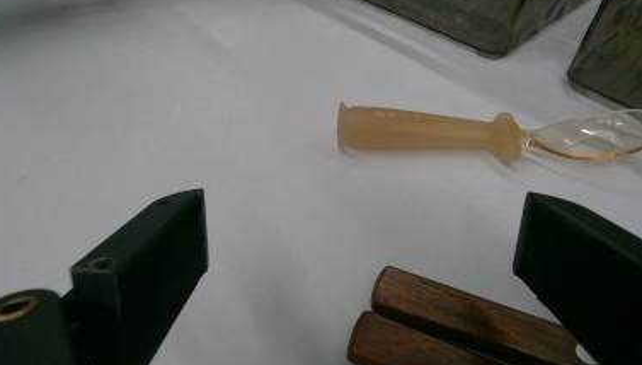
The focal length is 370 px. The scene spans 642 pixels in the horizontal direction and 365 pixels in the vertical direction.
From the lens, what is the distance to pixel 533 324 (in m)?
0.11

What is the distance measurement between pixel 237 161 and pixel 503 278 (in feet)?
0.40

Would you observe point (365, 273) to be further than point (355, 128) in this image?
No

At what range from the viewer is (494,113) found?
179 millimetres

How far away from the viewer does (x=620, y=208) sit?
14.0cm

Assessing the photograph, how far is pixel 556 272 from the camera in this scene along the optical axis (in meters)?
0.08

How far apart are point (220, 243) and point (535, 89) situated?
0.560ft

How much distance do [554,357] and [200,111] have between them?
0.619 ft

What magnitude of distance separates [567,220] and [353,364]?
7.4 cm

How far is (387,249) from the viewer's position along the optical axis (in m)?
0.14

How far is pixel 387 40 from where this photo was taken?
0.755 ft

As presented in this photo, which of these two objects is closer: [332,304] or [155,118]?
[332,304]

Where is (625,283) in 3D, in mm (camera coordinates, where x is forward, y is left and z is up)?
(64, -53, -18)

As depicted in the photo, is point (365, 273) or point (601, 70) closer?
point (365, 273)

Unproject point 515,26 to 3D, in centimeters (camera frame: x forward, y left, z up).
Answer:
(19.4, -10.3, 8.3)

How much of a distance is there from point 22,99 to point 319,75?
187 mm

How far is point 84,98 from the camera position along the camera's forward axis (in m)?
0.23

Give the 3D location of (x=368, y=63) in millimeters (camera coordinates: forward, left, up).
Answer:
(216, -28, 69)

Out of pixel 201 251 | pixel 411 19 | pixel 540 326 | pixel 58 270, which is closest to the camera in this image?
pixel 201 251

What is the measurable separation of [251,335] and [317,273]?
0.03m

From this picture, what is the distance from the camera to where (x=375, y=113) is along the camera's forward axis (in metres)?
0.16

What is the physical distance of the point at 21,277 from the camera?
14.8 centimetres

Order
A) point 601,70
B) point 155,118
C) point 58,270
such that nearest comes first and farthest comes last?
point 58,270, point 601,70, point 155,118
